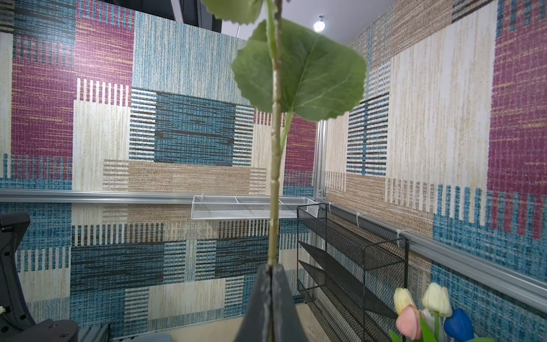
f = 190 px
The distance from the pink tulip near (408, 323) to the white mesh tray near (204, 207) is 0.564m.
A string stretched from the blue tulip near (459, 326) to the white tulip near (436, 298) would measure 0.039m.
